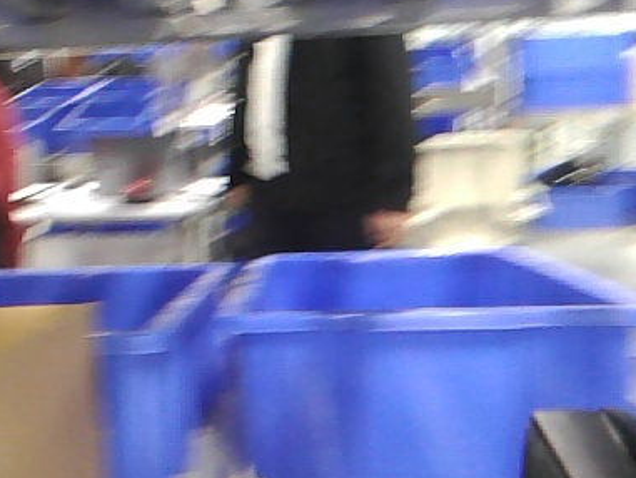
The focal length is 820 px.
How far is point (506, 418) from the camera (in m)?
0.684
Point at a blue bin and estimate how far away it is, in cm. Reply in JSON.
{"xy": [393, 370], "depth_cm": 69.3}
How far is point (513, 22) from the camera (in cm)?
87.3
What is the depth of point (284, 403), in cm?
71.5
